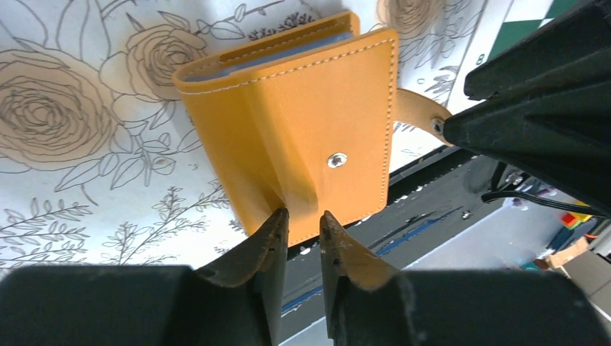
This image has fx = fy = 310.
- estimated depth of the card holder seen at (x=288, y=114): 11 centimeters.
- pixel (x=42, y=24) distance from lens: 8 centimeters.
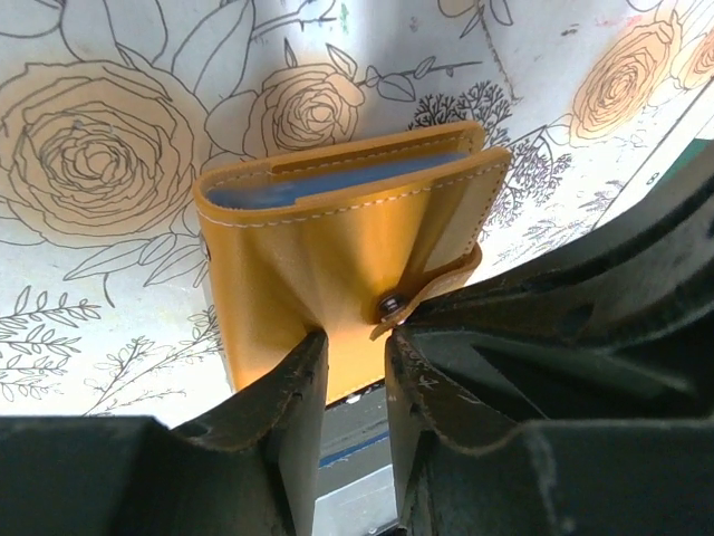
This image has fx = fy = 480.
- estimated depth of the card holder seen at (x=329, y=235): 11 centimeters.
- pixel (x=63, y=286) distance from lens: 11 centimeters.
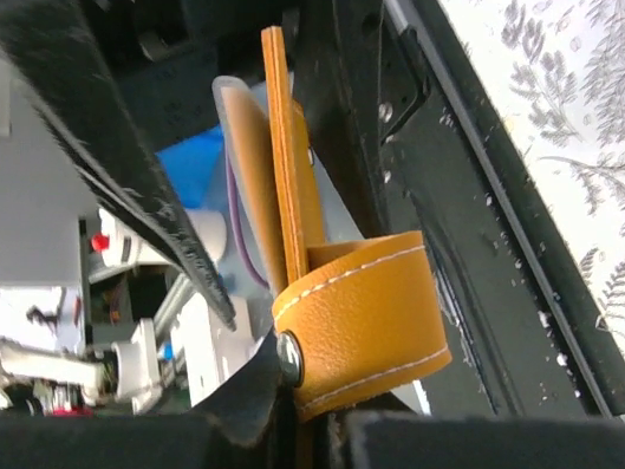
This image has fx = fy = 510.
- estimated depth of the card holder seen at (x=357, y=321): 9 centimeters.
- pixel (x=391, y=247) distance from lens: 10 centimeters.
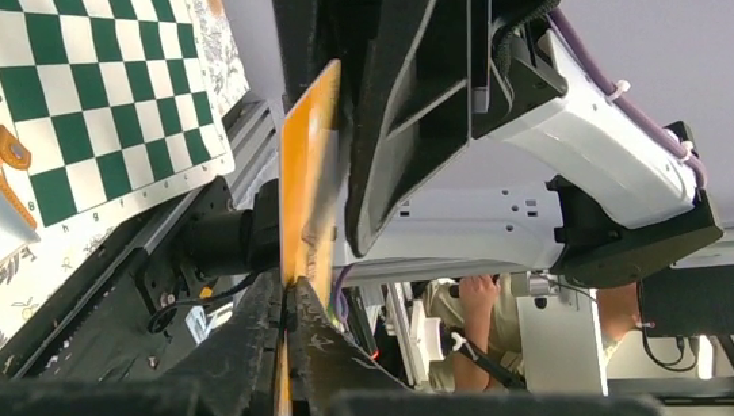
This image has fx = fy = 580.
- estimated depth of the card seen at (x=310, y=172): 14 centimeters.
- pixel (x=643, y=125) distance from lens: 42 centimeters.
